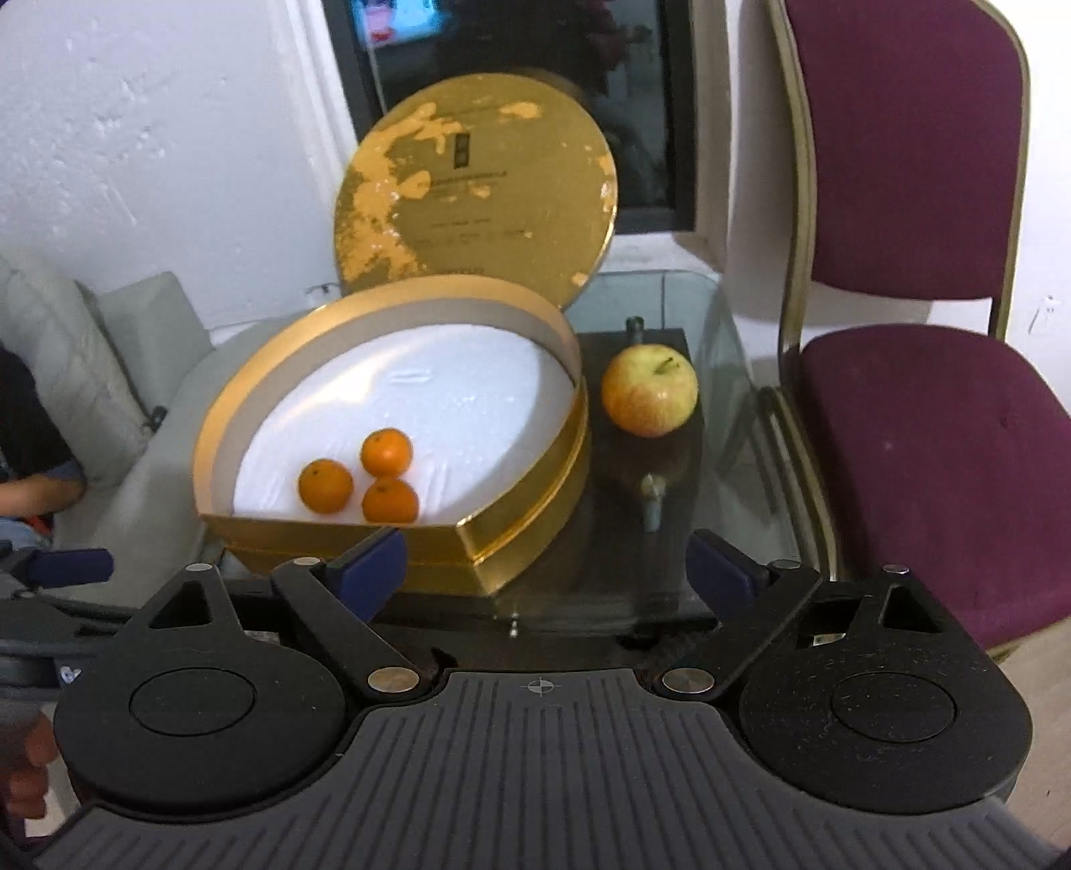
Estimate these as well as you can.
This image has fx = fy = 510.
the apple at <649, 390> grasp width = 77 mm
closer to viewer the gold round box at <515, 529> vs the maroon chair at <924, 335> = The gold round box
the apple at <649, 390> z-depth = 379 mm
